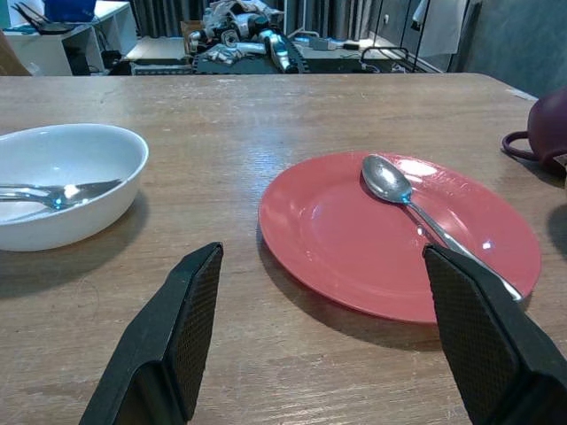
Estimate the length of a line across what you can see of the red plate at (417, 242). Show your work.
Real size ≈ 18.7 cm
Edges: (261, 203), (540, 273)
Size in the image = sqrt((540 - 261)^2 + (273 - 203)^2) = 288 px
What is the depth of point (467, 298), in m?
0.08
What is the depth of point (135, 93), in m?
0.54
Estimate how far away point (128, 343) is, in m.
0.07
